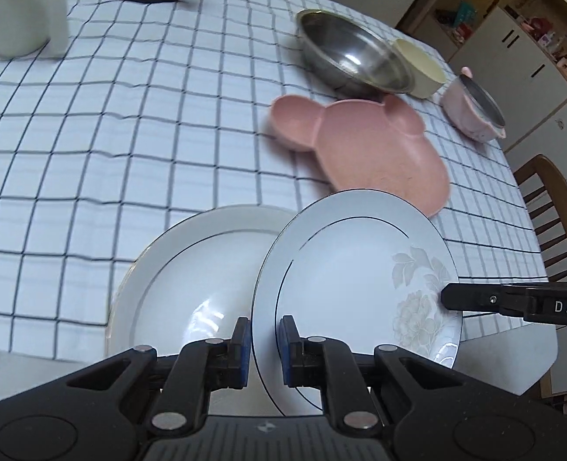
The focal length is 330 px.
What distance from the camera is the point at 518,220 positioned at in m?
0.475

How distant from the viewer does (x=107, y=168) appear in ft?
0.775

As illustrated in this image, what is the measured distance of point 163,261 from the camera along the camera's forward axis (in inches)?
7.80

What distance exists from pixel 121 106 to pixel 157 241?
0.163 m

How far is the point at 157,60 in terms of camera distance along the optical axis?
1.018 feet

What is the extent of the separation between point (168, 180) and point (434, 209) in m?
0.269

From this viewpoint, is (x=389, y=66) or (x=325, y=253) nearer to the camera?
(x=325, y=253)

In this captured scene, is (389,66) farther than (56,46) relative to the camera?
Yes

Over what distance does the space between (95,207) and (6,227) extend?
0.255 ft

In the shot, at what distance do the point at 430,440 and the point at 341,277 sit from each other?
0.436 feet

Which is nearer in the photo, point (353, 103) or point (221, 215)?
point (221, 215)

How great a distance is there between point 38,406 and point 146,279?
0.142 meters

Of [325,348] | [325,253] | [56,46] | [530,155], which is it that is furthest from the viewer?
[530,155]

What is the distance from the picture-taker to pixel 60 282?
18.6cm

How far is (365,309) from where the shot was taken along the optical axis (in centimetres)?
18.2

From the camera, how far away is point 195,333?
20.0 centimetres

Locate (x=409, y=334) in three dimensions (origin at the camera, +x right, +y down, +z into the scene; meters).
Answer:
(0.079, 0.063, 0.186)

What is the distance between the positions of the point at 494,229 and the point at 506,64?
7.205ft

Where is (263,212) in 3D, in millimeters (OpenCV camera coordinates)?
(-14, -13, 237)

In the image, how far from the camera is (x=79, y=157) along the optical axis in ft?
0.756

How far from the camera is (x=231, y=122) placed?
1.009 feet

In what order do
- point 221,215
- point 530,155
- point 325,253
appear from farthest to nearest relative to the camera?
point 530,155 → point 221,215 → point 325,253

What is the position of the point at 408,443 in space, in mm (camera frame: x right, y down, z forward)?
(24, 40, 49)
